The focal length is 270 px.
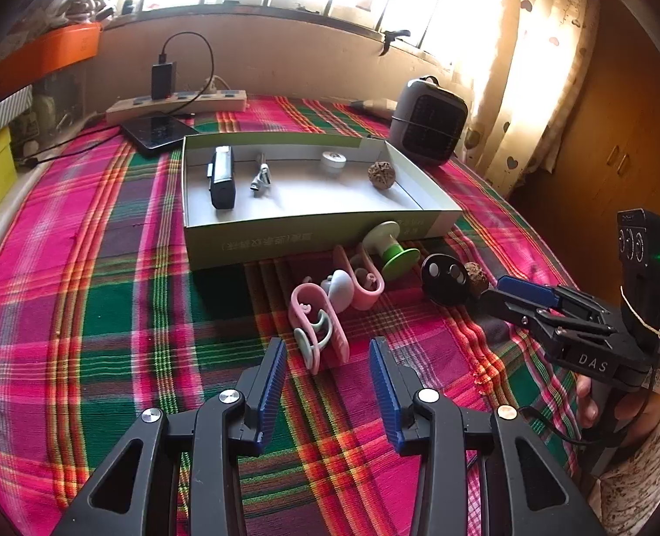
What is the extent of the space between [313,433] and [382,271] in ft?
0.366

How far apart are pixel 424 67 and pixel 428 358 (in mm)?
769

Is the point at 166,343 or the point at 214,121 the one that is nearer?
the point at 166,343

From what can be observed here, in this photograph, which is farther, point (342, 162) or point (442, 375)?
point (342, 162)

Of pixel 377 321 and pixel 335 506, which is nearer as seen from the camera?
pixel 335 506

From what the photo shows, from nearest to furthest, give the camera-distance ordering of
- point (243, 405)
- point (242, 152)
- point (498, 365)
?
point (243, 405) → point (498, 365) → point (242, 152)

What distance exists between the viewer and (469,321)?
191 millimetres

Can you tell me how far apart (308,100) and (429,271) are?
51.4 cm

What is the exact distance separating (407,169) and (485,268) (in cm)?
14.4

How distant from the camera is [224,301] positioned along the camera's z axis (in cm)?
15.0

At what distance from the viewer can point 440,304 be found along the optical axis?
191 millimetres

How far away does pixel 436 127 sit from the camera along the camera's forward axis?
1.138ft

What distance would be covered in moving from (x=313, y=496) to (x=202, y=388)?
0.076 metres

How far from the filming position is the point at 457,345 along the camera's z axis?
171 mm

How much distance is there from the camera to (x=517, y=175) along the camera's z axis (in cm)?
79.0

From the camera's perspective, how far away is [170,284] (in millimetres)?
146

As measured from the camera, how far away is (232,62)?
42.7 cm

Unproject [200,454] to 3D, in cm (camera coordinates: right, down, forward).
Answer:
(-3.2, 4.6, 4.9)

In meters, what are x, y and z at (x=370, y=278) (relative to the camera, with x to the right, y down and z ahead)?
(0.026, 0.006, 0.174)

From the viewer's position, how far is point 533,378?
166mm

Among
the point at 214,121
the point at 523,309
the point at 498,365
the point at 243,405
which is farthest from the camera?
the point at 214,121

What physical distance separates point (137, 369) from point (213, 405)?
7.7 cm

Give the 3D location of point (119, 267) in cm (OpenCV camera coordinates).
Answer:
(-14.3, -0.2, 14.1)
